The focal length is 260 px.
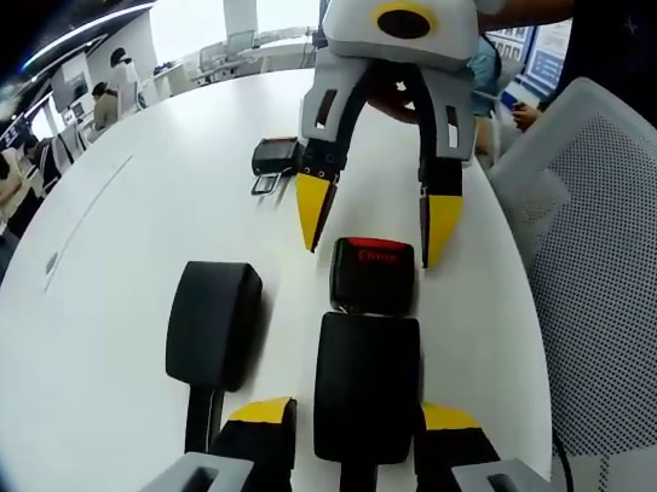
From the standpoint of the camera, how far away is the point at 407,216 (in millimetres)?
205

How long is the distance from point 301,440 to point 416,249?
0.152 metres

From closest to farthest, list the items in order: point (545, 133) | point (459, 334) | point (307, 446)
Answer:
point (307, 446), point (459, 334), point (545, 133)

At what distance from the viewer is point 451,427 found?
0.222 feet

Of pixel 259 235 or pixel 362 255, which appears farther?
pixel 259 235

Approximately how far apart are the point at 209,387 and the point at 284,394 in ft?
0.142

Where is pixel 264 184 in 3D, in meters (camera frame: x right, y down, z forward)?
(-0.062, -0.060, 0.236)

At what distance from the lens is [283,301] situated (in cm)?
16.3

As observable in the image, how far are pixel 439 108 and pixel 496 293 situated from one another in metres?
0.135

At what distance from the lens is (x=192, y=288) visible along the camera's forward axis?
0.138 metres

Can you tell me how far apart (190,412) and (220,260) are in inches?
4.46

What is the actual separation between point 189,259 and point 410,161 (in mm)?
236

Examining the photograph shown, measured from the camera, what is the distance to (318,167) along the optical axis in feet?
0.489

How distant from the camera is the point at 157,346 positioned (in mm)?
144

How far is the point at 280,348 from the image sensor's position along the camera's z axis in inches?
5.63

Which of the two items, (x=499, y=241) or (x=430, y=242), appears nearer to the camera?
(x=430, y=242)

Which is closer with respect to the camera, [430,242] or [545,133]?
[430,242]

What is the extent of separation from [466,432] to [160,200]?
326mm

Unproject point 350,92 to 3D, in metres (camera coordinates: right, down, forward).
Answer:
(0.011, -0.093, 0.134)

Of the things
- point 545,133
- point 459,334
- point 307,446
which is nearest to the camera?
point 307,446

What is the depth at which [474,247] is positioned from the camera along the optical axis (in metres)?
0.184

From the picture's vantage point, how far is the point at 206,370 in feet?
0.377

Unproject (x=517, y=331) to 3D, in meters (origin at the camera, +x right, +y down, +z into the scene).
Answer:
(0.133, 0.057, 0.137)
